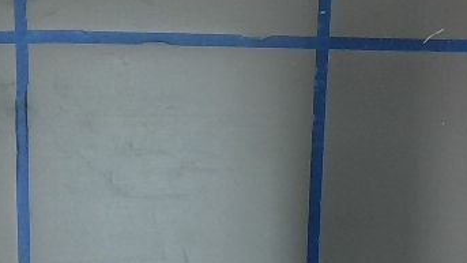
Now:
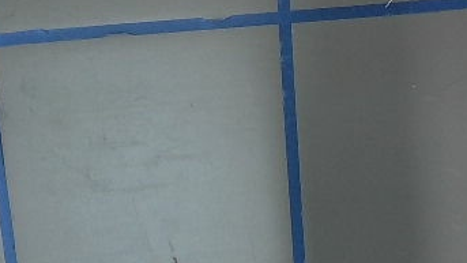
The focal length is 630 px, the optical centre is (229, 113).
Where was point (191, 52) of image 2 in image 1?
[226, 67]
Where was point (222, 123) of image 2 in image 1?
[250, 141]
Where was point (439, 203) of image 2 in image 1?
[455, 241]
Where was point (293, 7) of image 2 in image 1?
[332, 33]
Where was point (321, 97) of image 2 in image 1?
[351, 125]
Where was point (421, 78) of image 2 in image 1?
[451, 116]
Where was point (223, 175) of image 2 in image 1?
[245, 192]
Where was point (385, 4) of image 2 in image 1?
[424, 40]
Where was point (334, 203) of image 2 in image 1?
[352, 231]
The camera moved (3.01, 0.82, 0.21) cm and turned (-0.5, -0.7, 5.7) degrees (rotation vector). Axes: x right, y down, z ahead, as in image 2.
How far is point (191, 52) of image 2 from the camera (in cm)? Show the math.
In image 1: (226, 67)
Lens distortion: small
Without the rotation = (226, 67) rotated by (0.5, 0.7, -5.7) degrees = (229, 62)
Shift in x = 229 - 191 = 38 px
Pixels from centre = 229 - 229 = 0 px
Depth = (focal length * move right - pixels from centre * move ahead) / shift = (630 * 3.01 - 0 * 0.21) / 38 = (1896.3 - 0) / 38 = 1896.3 / 38 = 49.9 cm
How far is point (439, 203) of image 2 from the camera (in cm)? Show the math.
In image 1: (455, 241)
Lens distortion: small
Without the rotation = (455, 241) rotated by (0.5, 0.7, -5.7) degrees = (475, 212)
Shift in x = 475 - 439 = 36 px
Pixels from centre = 475 - 229 = 246 px
Depth = (focal length * move right - pixels from centre * move ahead) / shift = (630 * 3.01 - 246 * 0.21) / 36 = (1896.3 - 51.66) / 36 = 1844.64 / 36 = 51.2 cm
